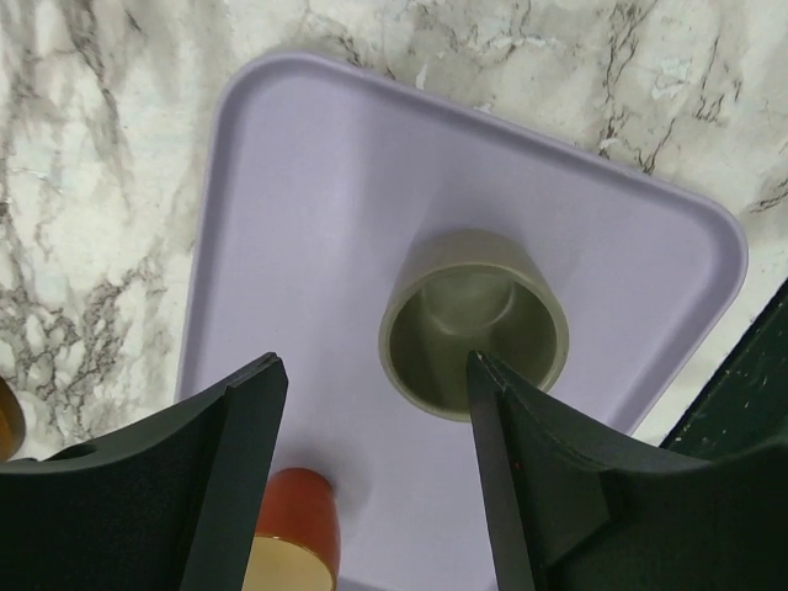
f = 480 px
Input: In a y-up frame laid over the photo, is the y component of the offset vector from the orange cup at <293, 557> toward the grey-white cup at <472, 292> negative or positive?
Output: positive
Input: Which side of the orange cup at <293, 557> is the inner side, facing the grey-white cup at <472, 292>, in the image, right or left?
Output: right
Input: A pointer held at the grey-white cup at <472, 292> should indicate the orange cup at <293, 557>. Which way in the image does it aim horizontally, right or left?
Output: left
